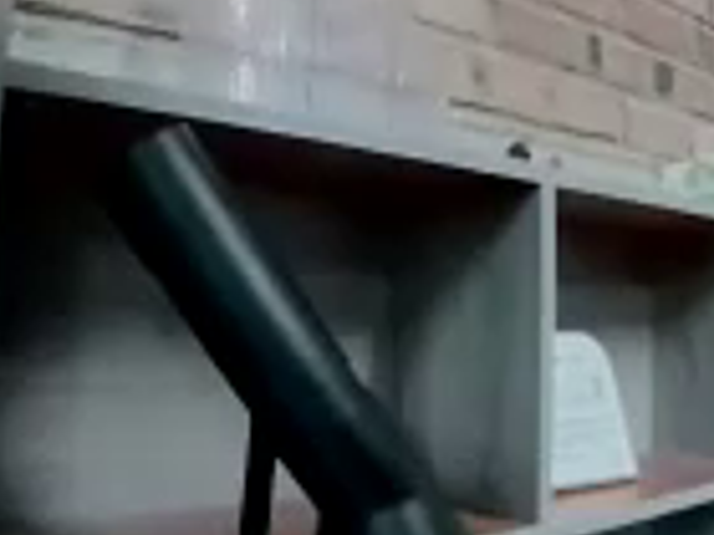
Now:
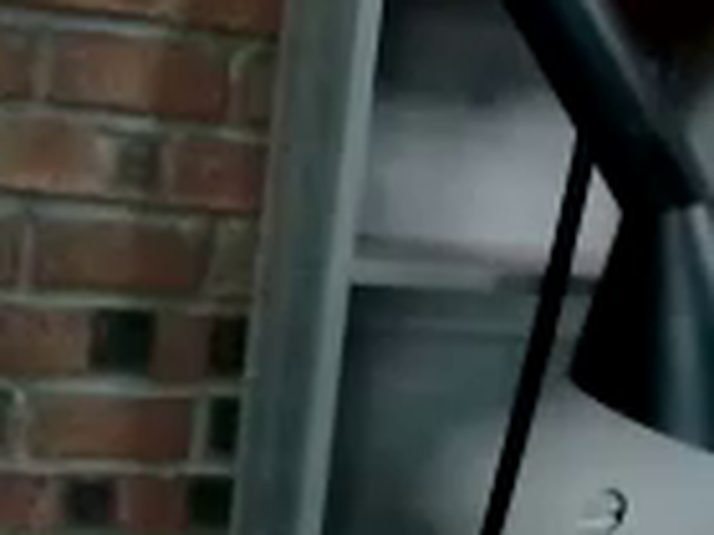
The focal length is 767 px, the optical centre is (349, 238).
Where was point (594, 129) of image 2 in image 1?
[266, 411]
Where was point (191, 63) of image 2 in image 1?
out of view
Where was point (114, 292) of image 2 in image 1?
out of view
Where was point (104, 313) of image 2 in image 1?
out of view
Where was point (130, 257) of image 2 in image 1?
out of view
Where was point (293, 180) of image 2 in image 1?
out of view
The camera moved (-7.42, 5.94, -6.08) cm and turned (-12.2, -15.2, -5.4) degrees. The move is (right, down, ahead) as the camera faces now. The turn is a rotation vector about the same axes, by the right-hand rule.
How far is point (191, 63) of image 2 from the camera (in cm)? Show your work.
In image 1: out of view, so can't triangulate
Depth ≈ 48.4 cm
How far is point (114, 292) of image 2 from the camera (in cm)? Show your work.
In image 1: out of view, so can't triangulate
Depth ≈ 49.2 cm
